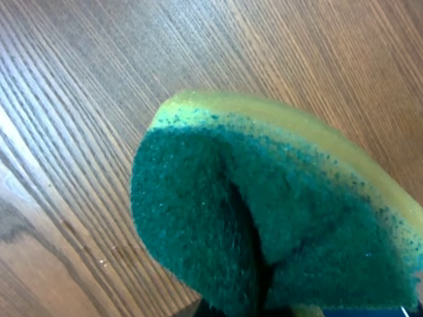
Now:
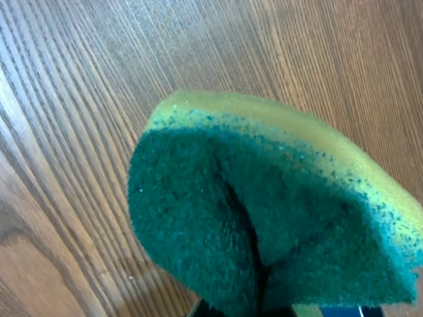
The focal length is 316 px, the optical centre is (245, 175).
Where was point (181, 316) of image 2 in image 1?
[188, 304]
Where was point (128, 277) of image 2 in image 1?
[128, 266]
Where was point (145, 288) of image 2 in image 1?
[146, 276]
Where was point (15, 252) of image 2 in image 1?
[23, 248]
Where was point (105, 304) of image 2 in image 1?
[111, 296]
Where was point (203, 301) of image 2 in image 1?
on the gripper
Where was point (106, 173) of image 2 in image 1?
[88, 162]
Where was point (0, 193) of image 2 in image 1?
[2, 193]
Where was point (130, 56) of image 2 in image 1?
[90, 45]
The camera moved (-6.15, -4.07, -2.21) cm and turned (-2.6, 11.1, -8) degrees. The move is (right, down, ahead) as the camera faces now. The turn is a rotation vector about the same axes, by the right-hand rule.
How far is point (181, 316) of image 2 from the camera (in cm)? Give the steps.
Same point in image 1: (188, 304)
Lens distortion: small
Corrected for the turn = (188, 304) rotated by (2.6, -11.1, 8) degrees = (106, 281)
Parallax in x = 106 - 181 = -75 px
Pixels from centre = 106 - 245 = -139 px
Depth = (focal length * move right - pixels from centre * move ahead) / parallax = (316 * (-6.15) - (-139) * (-2.21)) / (-75) = (-1943.4 - 307.19) / (-75) = -2250.59 / (-75) = 30.0 cm
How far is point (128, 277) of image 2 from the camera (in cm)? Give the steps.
Same point in image 1: (128, 266)
Lens distortion: small
Corrected for the turn = (128, 266) rotated by (2.6, -11.1, 8) degrees = (42, 236)
Parallax in x = 42 - 128 = -86 px
Pixels from centre = 42 - 245 = -203 px
Depth = (focal length * move right - pixels from centre * move ahead) / parallax = (316 * (-6.15) - (-203) * (-2.21)) / (-86) = (-1943.4 - 448.63) / (-86) = -2392.03 / (-86) = 27.8 cm
